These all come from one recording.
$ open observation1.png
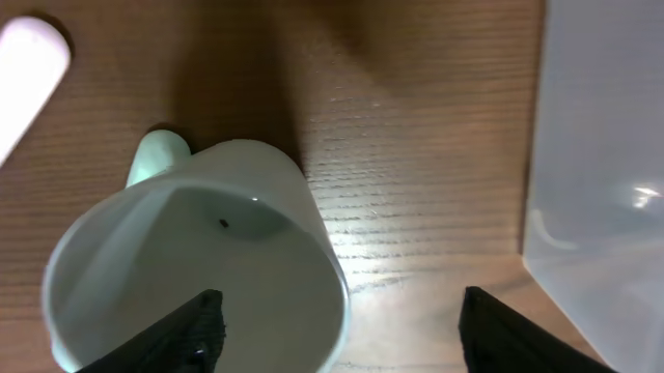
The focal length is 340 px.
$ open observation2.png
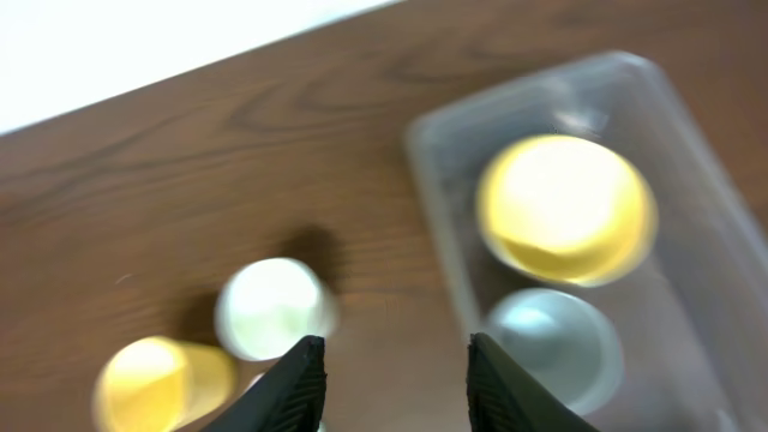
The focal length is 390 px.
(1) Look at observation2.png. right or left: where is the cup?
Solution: right
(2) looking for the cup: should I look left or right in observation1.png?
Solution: left
